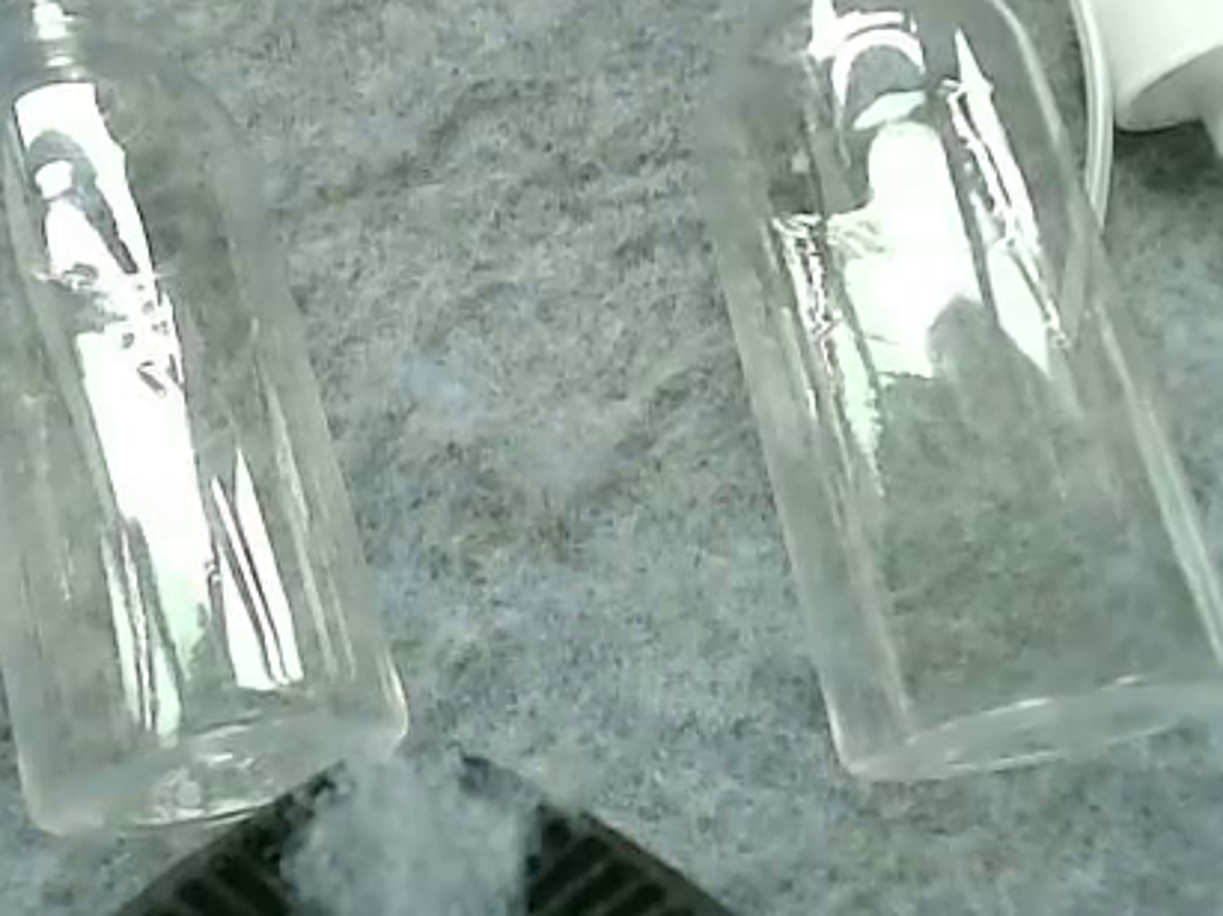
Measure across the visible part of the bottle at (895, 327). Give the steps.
Actual size ≈ 4.4 cm
Edges: (744, 365), (1108, 274)
Size in pixels = √((1108 - 744)² + (365 - 274)²) = 375 px
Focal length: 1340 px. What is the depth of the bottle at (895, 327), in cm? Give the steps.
Depth = focal length · actual size / size in pixels = 1340 · 4.4 / 375 = 15.7 cm
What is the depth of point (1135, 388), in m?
0.142
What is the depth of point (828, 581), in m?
0.158
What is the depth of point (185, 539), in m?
0.147
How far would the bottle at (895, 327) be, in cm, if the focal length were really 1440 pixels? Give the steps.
Depth = focal length · actual size / size in pixels = 1440 · 4.4 / 375 = 16.9 cm
